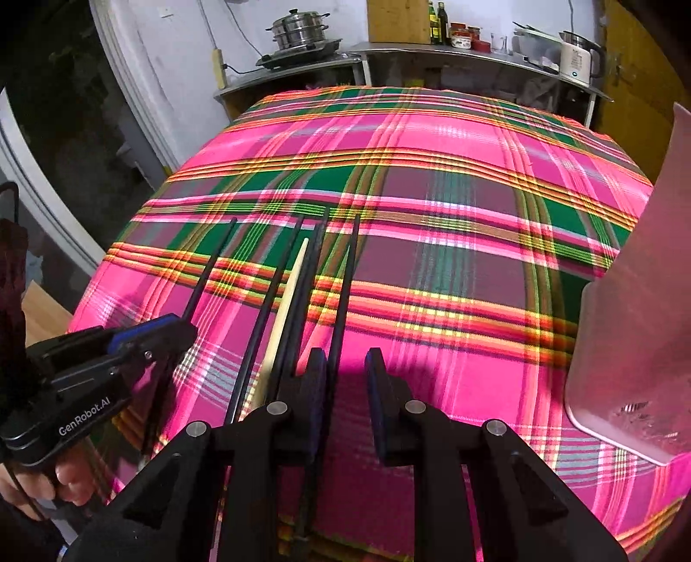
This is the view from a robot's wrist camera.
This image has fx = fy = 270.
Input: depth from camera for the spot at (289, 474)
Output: 4.0 in
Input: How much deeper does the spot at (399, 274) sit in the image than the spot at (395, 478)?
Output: 2.2 in
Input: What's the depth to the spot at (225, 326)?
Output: 6.1 in
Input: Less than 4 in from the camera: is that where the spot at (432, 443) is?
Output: yep
